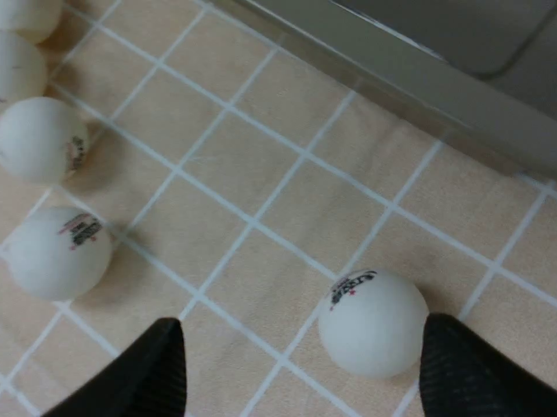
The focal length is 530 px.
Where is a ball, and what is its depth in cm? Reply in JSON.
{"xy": [373, 311], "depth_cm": 17.5}
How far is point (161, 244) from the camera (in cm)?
23.9
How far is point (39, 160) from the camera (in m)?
0.228
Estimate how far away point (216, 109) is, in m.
0.257
